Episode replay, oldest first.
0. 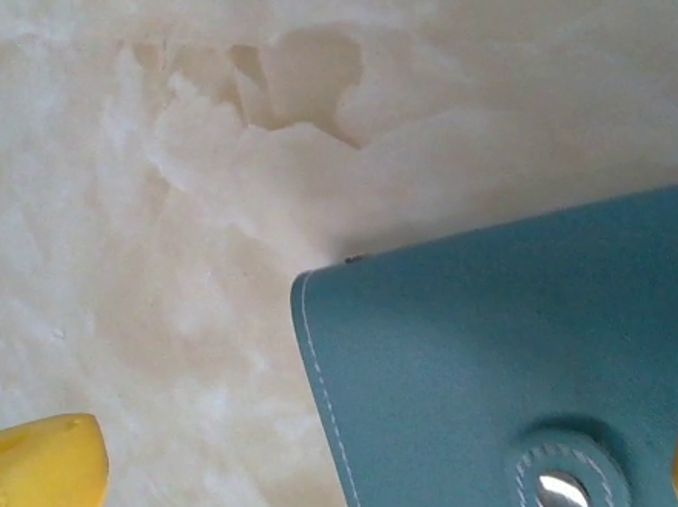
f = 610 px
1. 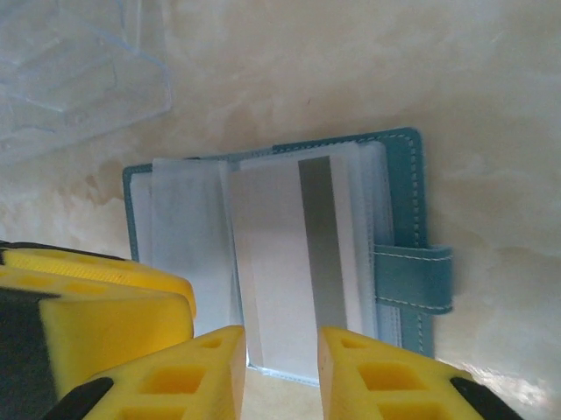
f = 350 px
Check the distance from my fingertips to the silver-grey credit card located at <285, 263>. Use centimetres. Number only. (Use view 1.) 4.8
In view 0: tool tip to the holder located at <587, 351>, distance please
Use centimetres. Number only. 4.0
